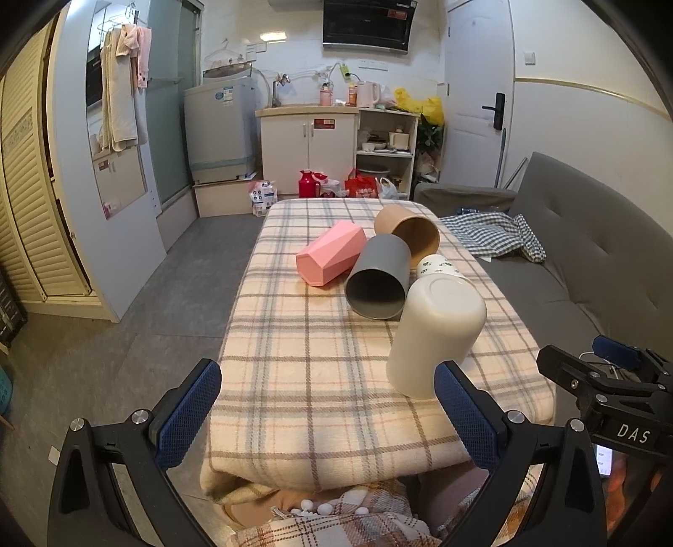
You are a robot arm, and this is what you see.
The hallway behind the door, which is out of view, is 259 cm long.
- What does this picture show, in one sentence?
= It shows several cups on a cloth-covered table in a home, seen from behind black gripper jaws with blue pads.
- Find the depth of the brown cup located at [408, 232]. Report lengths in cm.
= 43
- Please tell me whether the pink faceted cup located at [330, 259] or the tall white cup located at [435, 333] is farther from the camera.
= pink faceted cup
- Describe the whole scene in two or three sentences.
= A table covered with a plaid cloth stands in the middle of a small room, holding a group of cups in pink, brown, dark grey and white. A grey sofa runs along the right side, while a washing machine, a white cabinet and a door are at the back. Black gripper jaws with blue pads reach in from the bottom of the view.
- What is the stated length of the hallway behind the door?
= 259 cm
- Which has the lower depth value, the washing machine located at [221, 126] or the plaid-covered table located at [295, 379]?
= plaid-covered table
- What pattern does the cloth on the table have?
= The tablecloth has a plaid pattern of crossing stripes.
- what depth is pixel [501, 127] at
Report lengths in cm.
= 106
